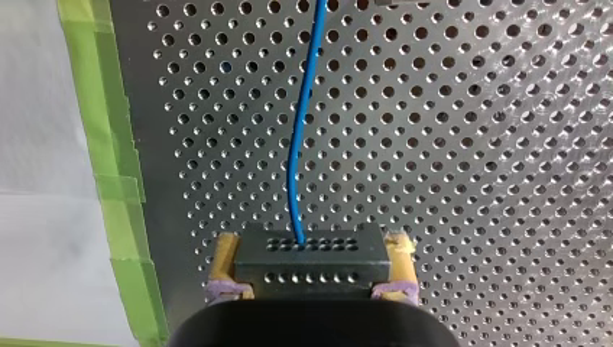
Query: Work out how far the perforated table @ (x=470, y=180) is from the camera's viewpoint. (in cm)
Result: ~34.3 centimetres
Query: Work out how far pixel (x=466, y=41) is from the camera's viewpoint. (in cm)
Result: ~29.5 centimetres
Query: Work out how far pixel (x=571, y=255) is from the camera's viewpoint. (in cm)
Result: ~36.8 centimetres
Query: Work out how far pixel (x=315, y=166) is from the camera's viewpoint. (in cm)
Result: ~35.3 centimetres
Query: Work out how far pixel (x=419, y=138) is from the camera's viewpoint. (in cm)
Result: ~33.1 centimetres
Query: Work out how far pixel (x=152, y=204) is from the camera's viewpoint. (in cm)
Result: ~38.7 centimetres
